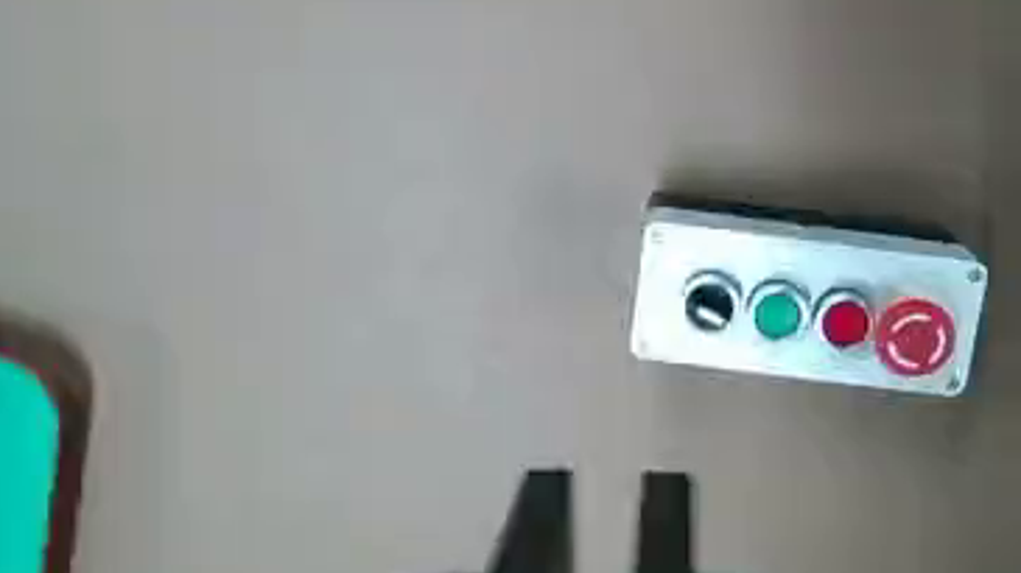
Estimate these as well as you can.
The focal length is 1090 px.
length of the control box:
17 centimeters
the control box z distance from camera:
53 centimeters
the control box width across:
8 centimeters
